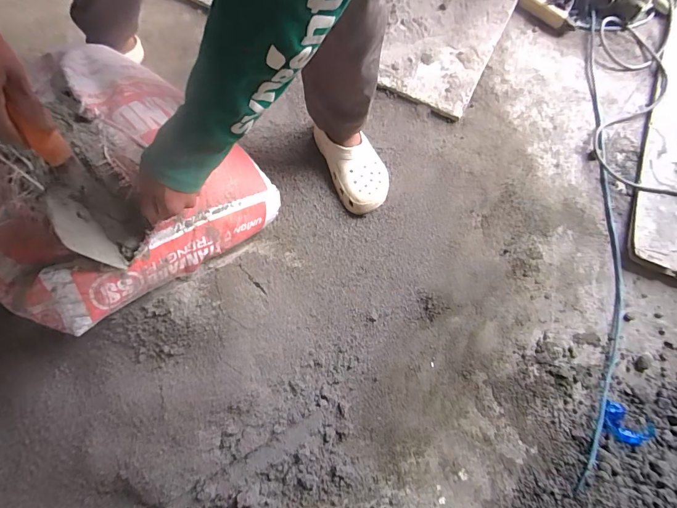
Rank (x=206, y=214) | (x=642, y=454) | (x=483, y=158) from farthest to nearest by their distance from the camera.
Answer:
(x=483, y=158), (x=642, y=454), (x=206, y=214)

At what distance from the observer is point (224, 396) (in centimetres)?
60.5

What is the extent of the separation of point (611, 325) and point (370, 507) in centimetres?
60.2

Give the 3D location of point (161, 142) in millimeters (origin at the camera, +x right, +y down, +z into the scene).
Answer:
(-205, -129, 440)

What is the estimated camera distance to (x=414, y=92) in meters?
0.921

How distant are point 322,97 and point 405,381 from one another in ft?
1.859

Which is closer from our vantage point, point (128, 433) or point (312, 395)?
point (128, 433)

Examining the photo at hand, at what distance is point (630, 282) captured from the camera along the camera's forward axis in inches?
31.65

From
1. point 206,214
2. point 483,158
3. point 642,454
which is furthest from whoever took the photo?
point 483,158

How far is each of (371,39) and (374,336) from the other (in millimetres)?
521

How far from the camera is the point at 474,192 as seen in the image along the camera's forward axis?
0.872 meters

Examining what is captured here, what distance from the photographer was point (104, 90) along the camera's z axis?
59.3 cm

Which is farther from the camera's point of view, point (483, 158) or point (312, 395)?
point (483, 158)

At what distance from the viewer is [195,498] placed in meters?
0.650

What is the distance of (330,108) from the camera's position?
28.16 inches

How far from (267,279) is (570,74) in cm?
91.8

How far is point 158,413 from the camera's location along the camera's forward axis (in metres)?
0.583

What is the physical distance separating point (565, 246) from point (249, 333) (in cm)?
69.7

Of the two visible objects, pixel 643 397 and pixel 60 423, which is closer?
pixel 60 423

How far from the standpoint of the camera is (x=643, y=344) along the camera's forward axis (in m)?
0.784

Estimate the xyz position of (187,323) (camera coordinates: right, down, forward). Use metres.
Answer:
(-0.239, 0.110, 0.604)

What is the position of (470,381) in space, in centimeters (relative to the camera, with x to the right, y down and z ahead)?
(26.1, 25.1, 75.2)

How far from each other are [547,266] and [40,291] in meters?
0.903
